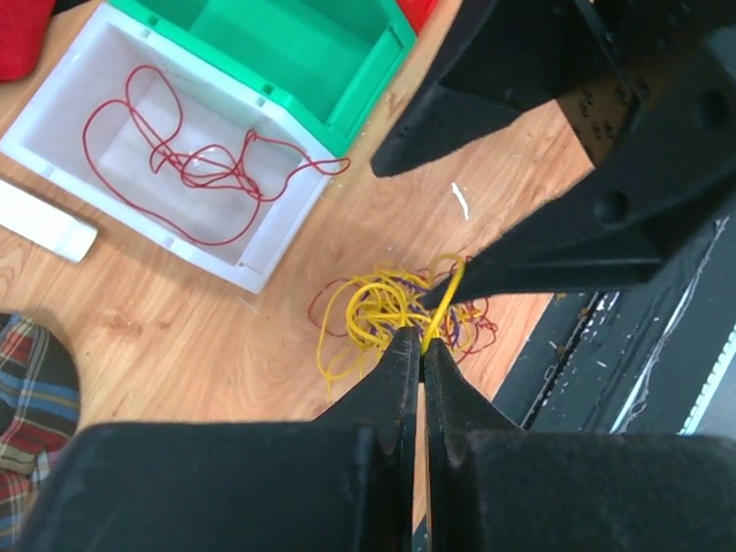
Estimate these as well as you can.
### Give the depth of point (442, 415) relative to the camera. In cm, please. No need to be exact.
8cm

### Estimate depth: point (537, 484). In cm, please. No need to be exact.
3cm

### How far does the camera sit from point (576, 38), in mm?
154mm

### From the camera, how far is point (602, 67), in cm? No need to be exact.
14cm

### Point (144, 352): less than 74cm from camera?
yes

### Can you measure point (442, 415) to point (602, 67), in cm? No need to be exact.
12cm

